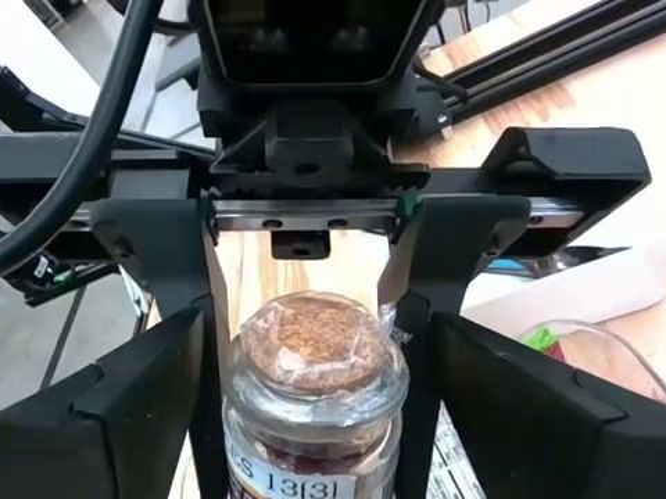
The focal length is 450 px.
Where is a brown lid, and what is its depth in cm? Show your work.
Pixel: (312, 341)
Edge pixels: (244, 343), (383, 343)
Size in the image = 383 − 244 = 139 px
Real size ≈ 2.8 cm
Distance = focal length × real size / size in the image = 450 × 2.8 / 139 = 9.1 cm
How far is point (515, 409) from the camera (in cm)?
7.4
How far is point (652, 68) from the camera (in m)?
0.42
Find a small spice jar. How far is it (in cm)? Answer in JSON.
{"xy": [315, 387], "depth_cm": 8.2}
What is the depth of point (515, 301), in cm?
28.3
